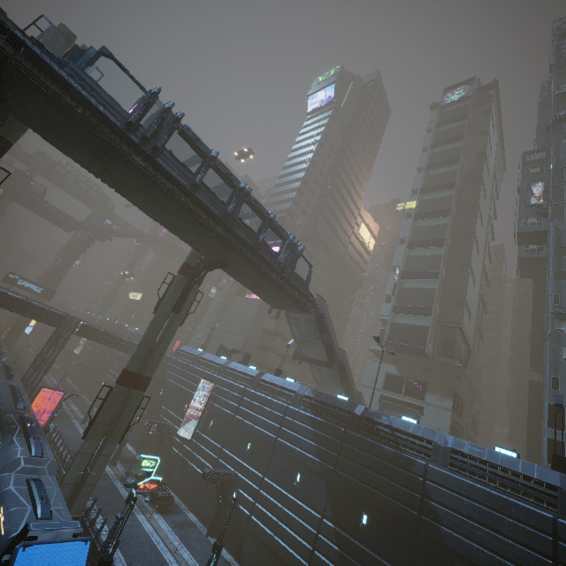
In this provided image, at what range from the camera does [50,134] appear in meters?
15.2

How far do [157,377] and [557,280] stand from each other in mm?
51155

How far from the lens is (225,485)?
24.8 metres

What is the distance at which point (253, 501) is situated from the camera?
23641 mm

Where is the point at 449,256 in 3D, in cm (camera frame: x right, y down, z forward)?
(2667, -432, 4528)

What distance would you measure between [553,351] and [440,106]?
181ft

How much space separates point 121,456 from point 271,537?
68.8ft

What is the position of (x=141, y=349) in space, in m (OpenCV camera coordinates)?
(-10.34, 4.90, 20.75)

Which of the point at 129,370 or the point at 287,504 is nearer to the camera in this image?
the point at 129,370

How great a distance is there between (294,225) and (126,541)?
171ft

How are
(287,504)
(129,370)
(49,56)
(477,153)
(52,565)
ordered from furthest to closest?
(477,153) > (287,504) > (129,370) > (49,56) > (52,565)

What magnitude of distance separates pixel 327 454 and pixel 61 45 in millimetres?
32656

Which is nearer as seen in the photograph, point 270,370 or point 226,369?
point 226,369

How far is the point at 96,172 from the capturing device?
17.1m

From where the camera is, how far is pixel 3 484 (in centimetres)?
1477

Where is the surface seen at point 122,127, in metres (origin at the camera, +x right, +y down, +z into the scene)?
(-7.94, -7.67, 13.99)

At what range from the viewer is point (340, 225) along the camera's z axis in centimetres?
6738

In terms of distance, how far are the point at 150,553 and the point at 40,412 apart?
23907 mm

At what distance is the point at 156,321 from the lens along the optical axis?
21547 mm

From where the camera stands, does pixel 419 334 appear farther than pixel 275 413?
Yes

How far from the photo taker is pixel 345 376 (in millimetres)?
31250

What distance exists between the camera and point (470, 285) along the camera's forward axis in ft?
140

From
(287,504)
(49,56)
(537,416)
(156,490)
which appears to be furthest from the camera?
(537,416)
